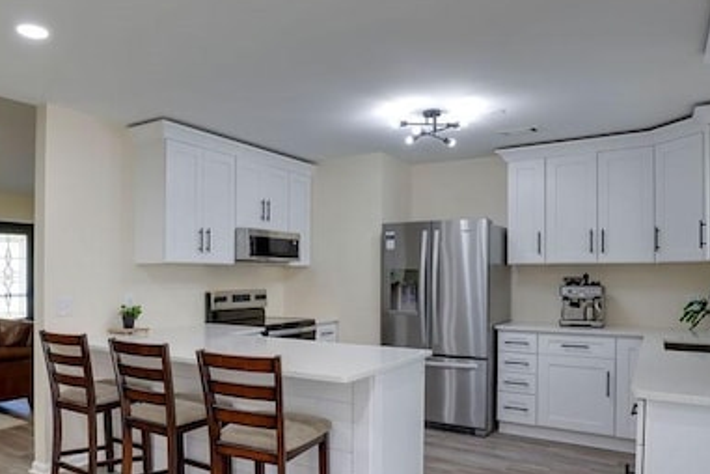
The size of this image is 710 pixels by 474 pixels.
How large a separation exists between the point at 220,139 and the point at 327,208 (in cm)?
149

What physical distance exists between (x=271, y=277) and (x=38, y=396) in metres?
2.73

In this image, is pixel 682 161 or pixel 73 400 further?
pixel 682 161

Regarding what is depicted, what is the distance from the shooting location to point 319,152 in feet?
17.3

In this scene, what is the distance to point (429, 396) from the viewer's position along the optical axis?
4.99m

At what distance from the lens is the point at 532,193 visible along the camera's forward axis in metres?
5.16

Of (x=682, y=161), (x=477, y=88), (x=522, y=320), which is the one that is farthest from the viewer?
(x=522, y=320)

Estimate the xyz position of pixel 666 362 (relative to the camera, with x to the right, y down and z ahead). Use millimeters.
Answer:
(1441, 597, 2867)

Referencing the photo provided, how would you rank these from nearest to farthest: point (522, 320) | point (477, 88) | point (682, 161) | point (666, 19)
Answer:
point (666, 19), point (477, 88), point (682, 161), point (522, 320)

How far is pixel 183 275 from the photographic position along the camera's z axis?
15.5 feet

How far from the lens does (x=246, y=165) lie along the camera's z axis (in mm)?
4881

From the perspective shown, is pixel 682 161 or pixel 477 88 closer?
pixel 477 88

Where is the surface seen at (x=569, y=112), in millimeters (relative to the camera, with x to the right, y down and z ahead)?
(1452, -851, 4181)

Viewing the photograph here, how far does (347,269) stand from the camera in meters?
5.56

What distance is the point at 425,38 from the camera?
2807mm

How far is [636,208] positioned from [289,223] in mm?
2877

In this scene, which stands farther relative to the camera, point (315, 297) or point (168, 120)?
point (315, 297)

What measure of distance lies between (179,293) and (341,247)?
168 cm

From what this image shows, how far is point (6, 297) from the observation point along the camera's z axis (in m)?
7.35

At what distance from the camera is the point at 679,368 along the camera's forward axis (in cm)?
271

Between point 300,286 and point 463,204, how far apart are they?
5.95 feet

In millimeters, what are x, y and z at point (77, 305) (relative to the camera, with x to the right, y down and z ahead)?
(-1932, 474, 3707)

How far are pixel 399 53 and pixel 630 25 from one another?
3.37 ft
